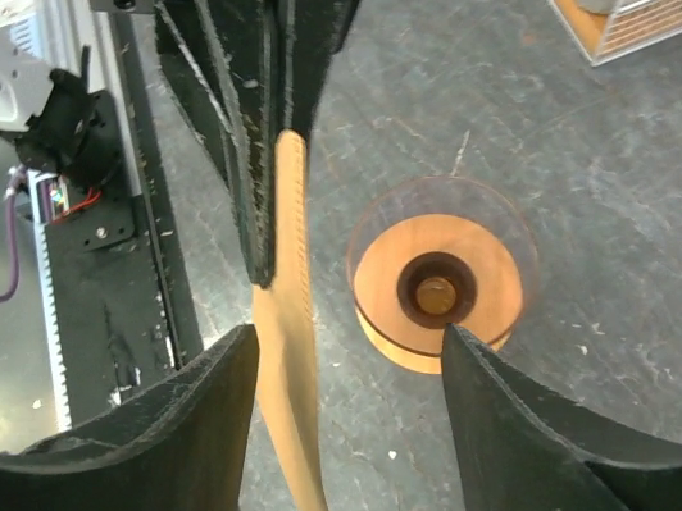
| sensor-to-pixel (x=422, y=306) distance | 412 mm. |
| estimated depth of pixel (x=345, y=368) | 533 mm. |
| closer to camera (pixel (x=521, y=90) vs pixel (x=49, y=40)) | Pixel (x=521, y=90). |
| pixel (x=1, y=340) depth estimate | 591 mm. |
| range to pixel (x=99, y=354) | 569 mm. |
| pixel (x=503, y=149) distance to camera | 583 mm. |
